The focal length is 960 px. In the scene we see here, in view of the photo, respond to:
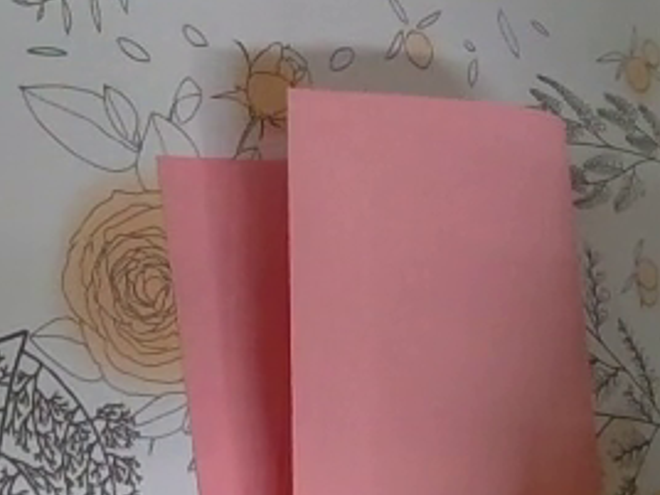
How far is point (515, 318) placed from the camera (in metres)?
0.218

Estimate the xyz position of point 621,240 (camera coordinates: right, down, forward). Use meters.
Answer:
(0.082, -0.001, 0.287)

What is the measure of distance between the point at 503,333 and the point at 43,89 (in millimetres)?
109

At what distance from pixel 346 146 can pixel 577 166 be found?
101mm

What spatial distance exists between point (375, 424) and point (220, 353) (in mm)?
34

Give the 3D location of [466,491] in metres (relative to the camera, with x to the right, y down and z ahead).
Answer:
(0.028, 0.051, 0.200)

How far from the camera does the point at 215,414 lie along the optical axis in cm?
19.0

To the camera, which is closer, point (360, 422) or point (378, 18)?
point (360, 422)

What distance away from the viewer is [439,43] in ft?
0.832

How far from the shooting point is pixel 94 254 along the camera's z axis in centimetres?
18.1

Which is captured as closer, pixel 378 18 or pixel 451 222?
pixel 451 222

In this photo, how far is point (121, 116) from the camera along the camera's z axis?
0.191m

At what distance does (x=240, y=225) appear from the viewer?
203 millimetres

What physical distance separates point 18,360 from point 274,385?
57 millimetres

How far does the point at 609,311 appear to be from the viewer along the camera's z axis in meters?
0.277

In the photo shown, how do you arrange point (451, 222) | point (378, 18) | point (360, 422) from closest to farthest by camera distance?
1. point (360, 422)
2. point (451, 222)
3. point (378, 18)

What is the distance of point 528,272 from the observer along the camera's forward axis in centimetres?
22.4

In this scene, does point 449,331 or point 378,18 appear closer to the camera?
point 449,331

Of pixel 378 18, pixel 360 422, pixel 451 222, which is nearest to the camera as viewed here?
pixel 360 422

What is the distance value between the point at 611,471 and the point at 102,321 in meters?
0.155

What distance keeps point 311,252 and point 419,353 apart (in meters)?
0.032

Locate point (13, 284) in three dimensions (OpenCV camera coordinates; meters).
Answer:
(-0.057, 0.006, 0.169)

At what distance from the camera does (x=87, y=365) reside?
0.175 metres
